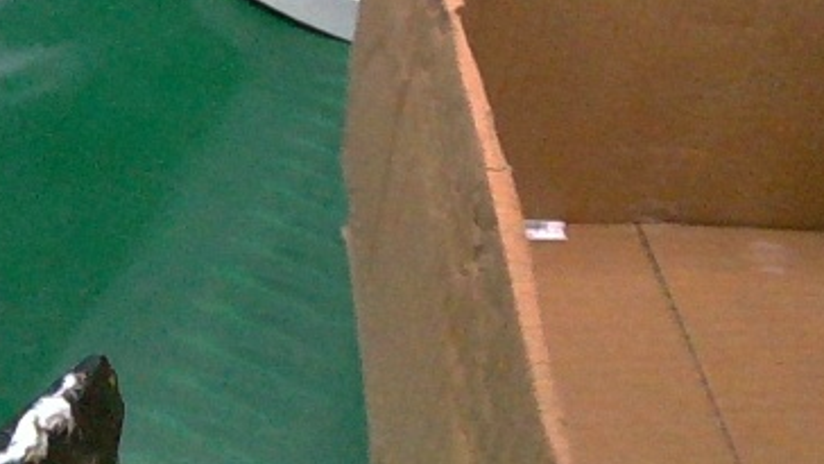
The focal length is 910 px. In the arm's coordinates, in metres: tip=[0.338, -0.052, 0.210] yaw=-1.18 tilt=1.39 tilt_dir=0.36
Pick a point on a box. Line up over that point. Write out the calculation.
Box: pixel (816, 139)
Where the gripper would land: below the image
Gap right in the image ≈ 0.223 m
Gap up in the image ≈ 0.294 m
Image right, in the arm's axes = (cos(yaw), sin(yaw)) = (cos(-1.18), sin(-1.18)) = (0.381, -0.925)
Image up, in the arm's axes = (-sin(yaw), cos(yaw)) = (0.925, 0.381)
Move = gap right · image right + gap up · image up = 0.223 · (0.381, -0.925) + 0.294 · (0.925, 0.381) = (0.357, -0.094) m
Goal = tip + move = (0.338, -0.052) + (0.357, -0.094) = (0.695, -0.146) m
Length of the move = √(0.357² + (-0.094)²) = 0.369 m
Already lined up (within 0.02 m)? 0.369 ≥ 0.02, so no
